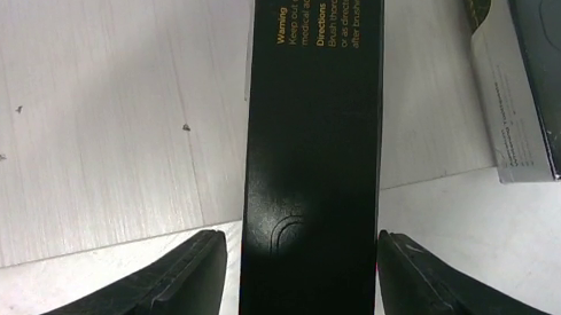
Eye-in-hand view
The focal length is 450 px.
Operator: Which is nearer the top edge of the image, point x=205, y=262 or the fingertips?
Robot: The fingertips are nearer the top of the image than point x=205, y=262.
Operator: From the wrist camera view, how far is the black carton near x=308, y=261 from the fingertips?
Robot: Distance is 2.4cm.
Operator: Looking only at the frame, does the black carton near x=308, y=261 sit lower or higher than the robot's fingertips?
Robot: In the frame, the black carton near x=308, y=261 appears lower than the robot's fingertips.
